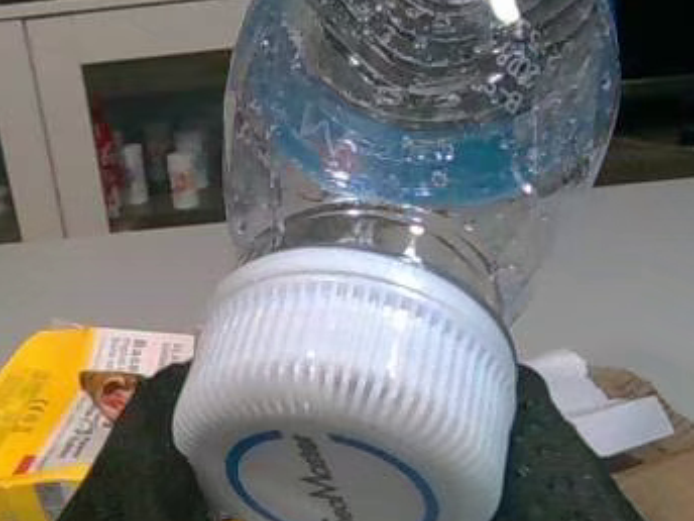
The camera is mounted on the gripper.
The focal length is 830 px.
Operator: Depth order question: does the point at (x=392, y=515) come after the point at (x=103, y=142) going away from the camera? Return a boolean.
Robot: false
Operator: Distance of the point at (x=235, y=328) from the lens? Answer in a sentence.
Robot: Relative to the camera, the point at (x=235, y=328) sits at a depth of 68 millimetres.
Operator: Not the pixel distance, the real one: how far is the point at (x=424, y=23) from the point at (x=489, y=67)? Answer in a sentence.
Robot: The direct distance between the point at (x=424, y=23) and the point at (x=489, y=67) works out to 10 millimetres.
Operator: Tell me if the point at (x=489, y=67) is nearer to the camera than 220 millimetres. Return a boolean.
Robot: true
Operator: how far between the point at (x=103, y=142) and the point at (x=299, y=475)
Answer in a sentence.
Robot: The point at (x=299, y=475) lies at a distance from the point at (x=103, y=142) of about 1050 millimetres.
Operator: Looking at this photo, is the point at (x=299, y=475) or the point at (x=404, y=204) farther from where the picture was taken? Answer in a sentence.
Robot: Of the two, the point at (x=299, y=475) and the point at (x=404, y=204), the farther is the point at (x=404, y=204).
